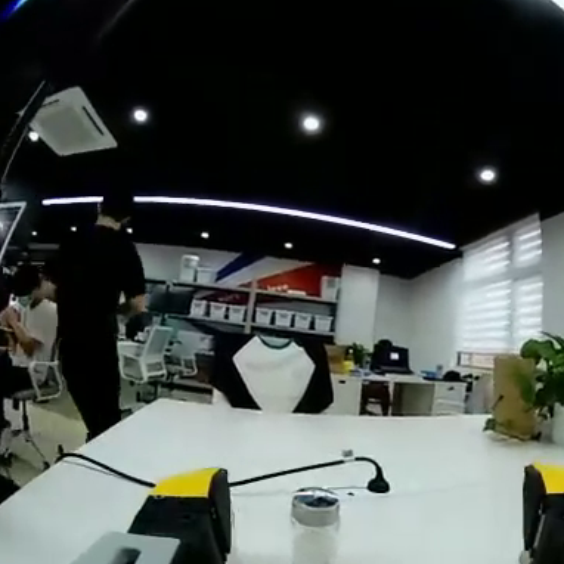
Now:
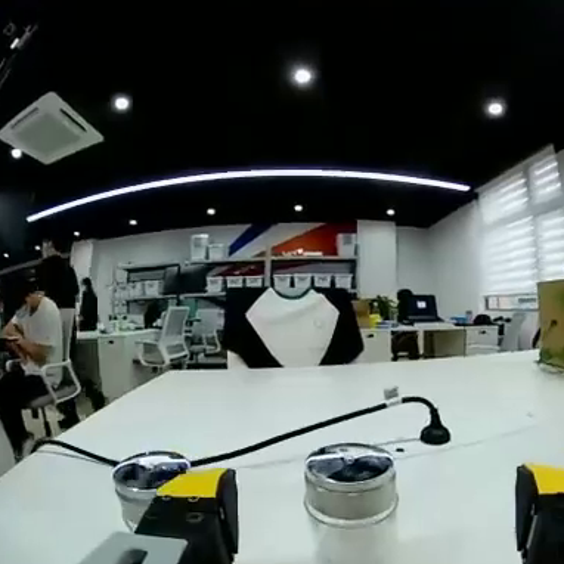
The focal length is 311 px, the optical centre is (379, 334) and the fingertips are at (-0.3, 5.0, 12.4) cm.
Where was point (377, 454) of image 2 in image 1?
[331, 495]
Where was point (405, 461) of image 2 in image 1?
[352, 502]
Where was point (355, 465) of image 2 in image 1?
[318, 499]
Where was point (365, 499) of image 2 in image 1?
[324, 516]
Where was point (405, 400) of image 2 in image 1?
[357, 459]
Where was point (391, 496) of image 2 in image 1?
[336, 518]
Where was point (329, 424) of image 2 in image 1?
[296, 471]
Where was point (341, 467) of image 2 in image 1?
[313, 500]
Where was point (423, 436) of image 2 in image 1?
[369, 486]
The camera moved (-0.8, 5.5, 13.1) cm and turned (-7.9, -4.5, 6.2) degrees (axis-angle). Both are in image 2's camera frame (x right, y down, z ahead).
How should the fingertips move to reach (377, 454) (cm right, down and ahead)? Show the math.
Match in image 1: (331, 495)
Lens distortion: too large to triangulate
Depth by eye ≈ 14.3 cm
Right of the camera ≈ -0.1 cm
Down from the camera ≈ 5.8 cm
Offset = (right, down, depth) - fingertips = (-0.1, 5.8, 14.3) - (-0.3, 5.0, 12.4) = (0.2, 0.8, 1.9) cm
Between the fingers? no
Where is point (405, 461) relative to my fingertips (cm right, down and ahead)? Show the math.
Match in image 1: (352, 502)
Lens distortion: too large to triangulate
Depth by eye ≈ 30.6 cm
Right of the camera ≈ 2.7 cm
Down from the camera ≈ 13.3 cm
Offset = (right, down, depth) - fingertips = (2.7, 13.3, 30.6) - (-0.3, 5.0, 12.4) = (3.0, 8.3, 18.2) cm
Between the fingers? no
